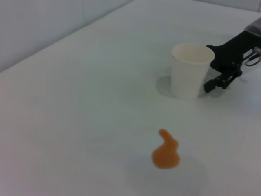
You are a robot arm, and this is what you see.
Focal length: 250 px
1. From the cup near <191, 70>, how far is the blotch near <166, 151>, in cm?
13.8 cm.
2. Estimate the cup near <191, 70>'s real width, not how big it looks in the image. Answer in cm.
6.0 cm.
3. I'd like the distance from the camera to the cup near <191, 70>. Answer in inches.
15.8 in.
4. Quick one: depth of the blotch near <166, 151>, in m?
0.353 m.
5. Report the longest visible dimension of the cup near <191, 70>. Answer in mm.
98 mm.
